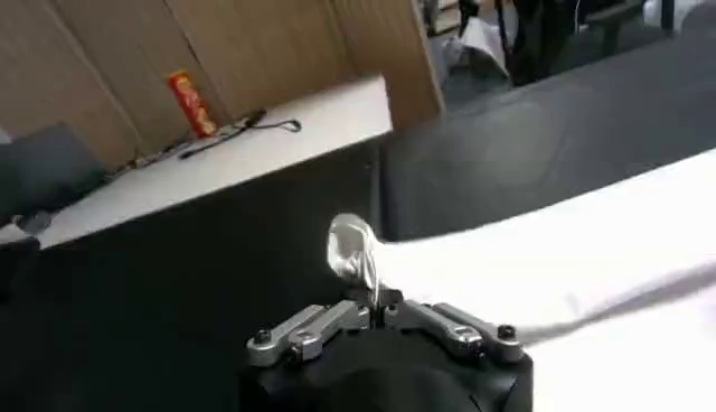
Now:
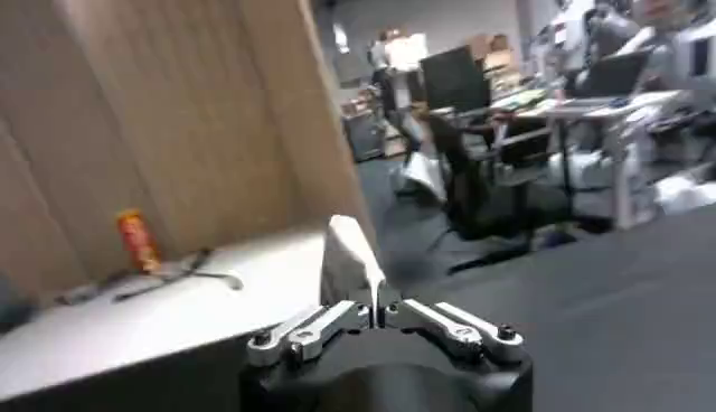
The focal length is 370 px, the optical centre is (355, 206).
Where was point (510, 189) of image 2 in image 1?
[596, 31]
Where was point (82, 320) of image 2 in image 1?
[154, 176]
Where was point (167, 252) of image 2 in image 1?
[221, 119]
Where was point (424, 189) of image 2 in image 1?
[482, 60]
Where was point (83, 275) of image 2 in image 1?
[145, 146]
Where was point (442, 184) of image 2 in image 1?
[502, 51]
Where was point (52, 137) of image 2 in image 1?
out of view
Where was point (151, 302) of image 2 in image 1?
[213, 154]
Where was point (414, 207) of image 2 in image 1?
[470, 80]
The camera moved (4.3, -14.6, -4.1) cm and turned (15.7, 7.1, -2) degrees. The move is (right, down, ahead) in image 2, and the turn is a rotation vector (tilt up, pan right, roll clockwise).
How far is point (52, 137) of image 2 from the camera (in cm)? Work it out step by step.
In image 1: out of view, so can't triangulate
Depth ≈ 138.0 cm
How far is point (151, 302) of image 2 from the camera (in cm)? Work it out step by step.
In image 1: (213, 154)
Lens distortion: small
Without the rotation = (213, 154) rotated by (-15.7, -7.1, 2) degrees = (158, 250)
Disparity in y = 250 - 302 = -52 px
Pixels from centre = 250 - 206 = 44 px
Depth = (focal length · move down - pixels from centre · move ahead) / disparity = (370 · (-14.6) - 44 · (-4.1)) / (-52) = (-5402 - (-180.4)) / (-52) = -5221.6 / (-52) = 100.4 cm
